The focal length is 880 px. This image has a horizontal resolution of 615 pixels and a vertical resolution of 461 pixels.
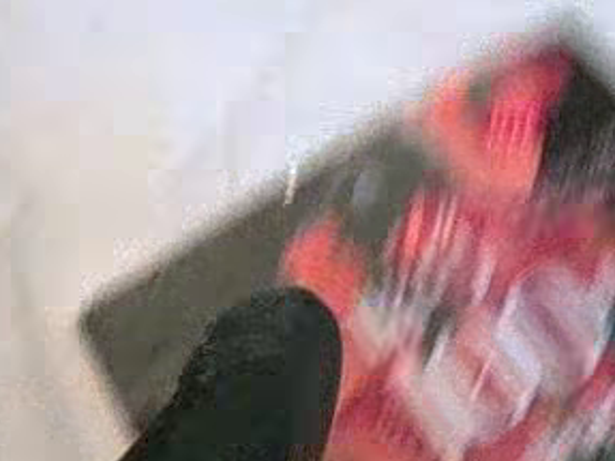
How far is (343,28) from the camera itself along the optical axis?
0.249 m

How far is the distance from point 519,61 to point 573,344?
0.085 meters

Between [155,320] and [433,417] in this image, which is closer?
[433,417]

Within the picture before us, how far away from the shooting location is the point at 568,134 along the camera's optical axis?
21.0 cm

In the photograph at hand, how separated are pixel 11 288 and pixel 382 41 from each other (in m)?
0.114

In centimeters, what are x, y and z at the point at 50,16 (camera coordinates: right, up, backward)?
(-7.5, 6.3, -27.3)

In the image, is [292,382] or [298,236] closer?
[292,382]

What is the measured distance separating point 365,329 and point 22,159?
0.356ft

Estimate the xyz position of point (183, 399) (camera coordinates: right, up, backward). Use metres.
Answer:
(-0.010, -0.015, -0.077)

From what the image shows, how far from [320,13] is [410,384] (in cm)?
12.0

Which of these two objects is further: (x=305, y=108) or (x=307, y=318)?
(x=305, y=108)

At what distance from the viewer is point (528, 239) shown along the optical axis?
0.194m

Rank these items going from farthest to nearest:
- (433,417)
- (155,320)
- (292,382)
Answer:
(155,320)
(433,417)
(292,382)

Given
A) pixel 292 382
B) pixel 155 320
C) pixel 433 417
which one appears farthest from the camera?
pixel 155 320

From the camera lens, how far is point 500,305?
0.187 metres

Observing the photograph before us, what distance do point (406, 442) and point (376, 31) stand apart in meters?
0.121

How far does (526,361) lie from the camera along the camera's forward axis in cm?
17.9

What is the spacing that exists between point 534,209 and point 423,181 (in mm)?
27

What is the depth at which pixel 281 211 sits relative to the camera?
0.215m

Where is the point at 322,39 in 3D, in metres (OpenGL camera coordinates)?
(0.005, 0.053, -0.248)

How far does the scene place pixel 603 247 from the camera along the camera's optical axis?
0.190 metres

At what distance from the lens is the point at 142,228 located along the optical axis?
0.730ft

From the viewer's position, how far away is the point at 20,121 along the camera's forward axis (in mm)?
251
